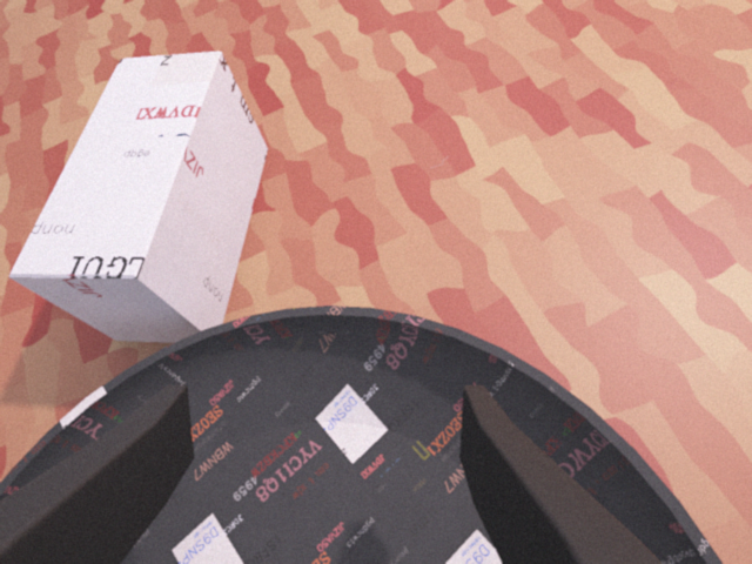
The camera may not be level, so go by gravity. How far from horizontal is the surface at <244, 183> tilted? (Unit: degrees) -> 90 deg
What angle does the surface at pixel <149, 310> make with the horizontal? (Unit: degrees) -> 90 deg
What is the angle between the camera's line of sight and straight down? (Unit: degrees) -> 30 deg
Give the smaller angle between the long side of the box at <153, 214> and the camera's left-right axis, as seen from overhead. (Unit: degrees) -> 85 deg
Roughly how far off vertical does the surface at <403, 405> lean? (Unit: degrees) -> 70 deg
